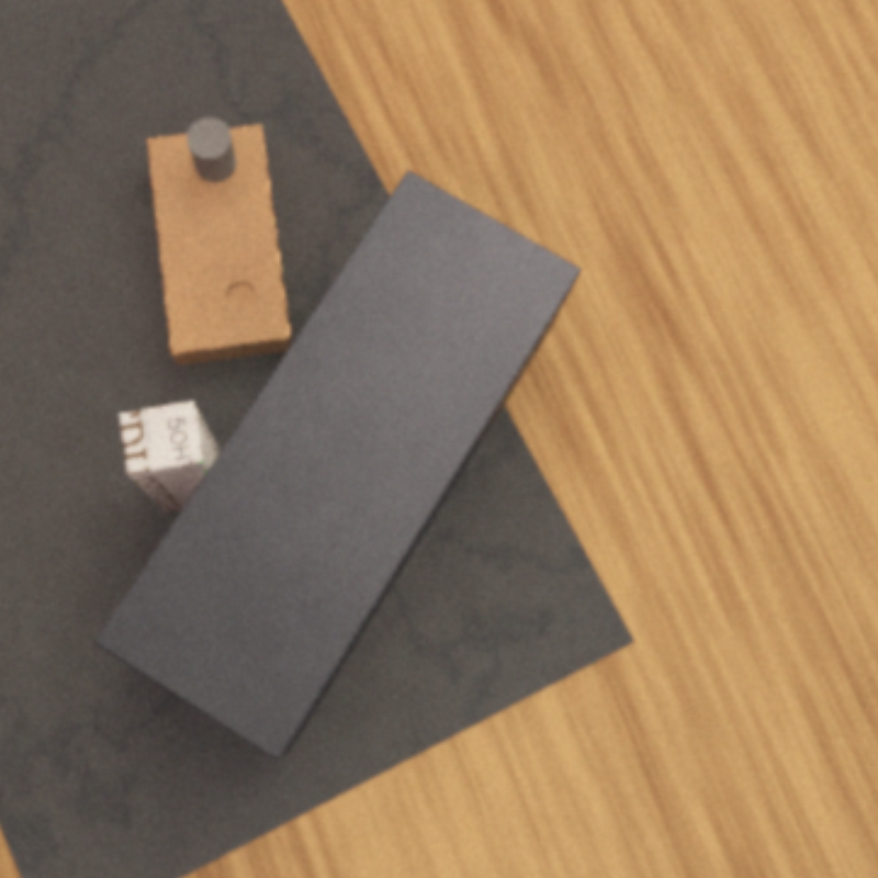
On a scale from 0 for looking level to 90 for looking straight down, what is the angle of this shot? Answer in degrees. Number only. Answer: 74
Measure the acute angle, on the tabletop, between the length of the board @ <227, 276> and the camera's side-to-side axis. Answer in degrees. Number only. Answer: 81
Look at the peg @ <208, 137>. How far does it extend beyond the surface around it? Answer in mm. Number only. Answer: 23
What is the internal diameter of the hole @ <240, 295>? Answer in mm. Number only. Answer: 14
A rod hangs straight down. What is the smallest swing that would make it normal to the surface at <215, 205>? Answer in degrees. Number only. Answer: 0
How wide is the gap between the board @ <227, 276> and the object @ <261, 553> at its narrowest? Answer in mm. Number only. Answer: 16
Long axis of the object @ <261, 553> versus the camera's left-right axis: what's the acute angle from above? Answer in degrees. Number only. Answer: 59
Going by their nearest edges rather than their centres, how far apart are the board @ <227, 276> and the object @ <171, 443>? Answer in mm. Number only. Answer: 46
